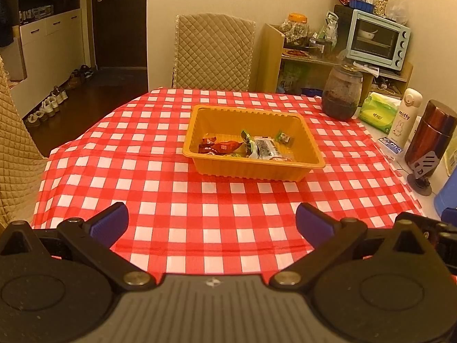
I'd like to know the width of the orange plastic tray at pixel x=225, y=124.
Somewhere near 28 cm.
What's the distance to the red checked cloth at pixel x=191, y=223 from the camera position?
42 cm or so.
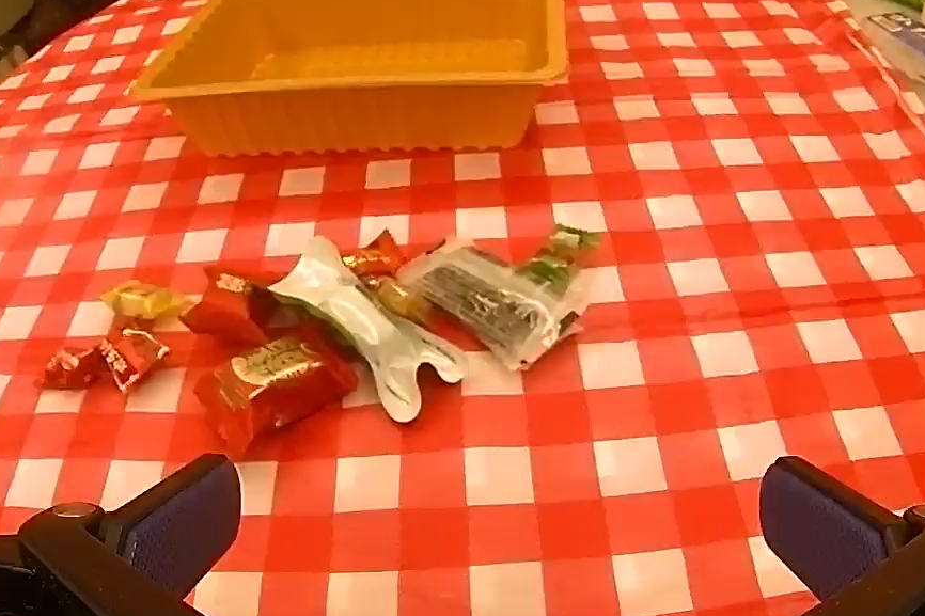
I'd like to know the width of the red wrapper at pixel x=267, y=388.
Somewhere near 4 cm.
What's the distance to the orange plastic tray at pixel x=439, y=50 from the camera position?
62 cm or so.
